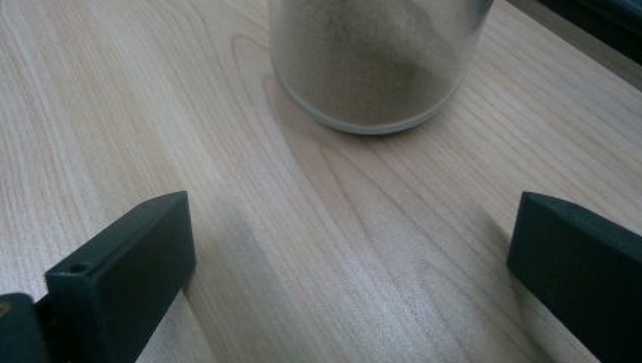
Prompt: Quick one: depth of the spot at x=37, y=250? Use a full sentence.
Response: In this image, the depth of the spot at x=37, y=250 is roughly 91 millimetres.

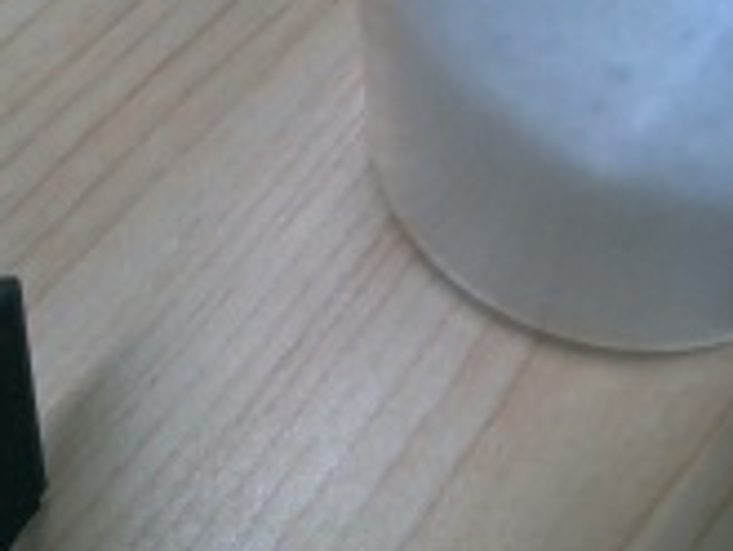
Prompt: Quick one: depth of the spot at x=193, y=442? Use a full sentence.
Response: In this image, the depth of the spot at x=193, y=442 is roughly 69 millimetres.

